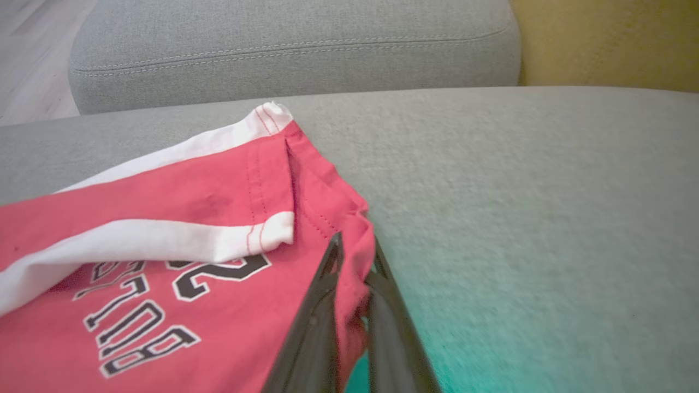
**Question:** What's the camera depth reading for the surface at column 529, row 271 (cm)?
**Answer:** 10.3

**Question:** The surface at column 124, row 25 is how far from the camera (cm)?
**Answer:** 28.6

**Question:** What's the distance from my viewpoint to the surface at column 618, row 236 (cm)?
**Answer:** 11.4

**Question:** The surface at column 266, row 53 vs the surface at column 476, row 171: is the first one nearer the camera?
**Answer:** no

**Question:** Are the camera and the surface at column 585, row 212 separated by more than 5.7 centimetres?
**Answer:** yes

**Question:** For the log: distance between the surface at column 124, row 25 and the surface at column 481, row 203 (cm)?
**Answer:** 41.0

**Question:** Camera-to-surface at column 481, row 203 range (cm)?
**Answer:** 12.3

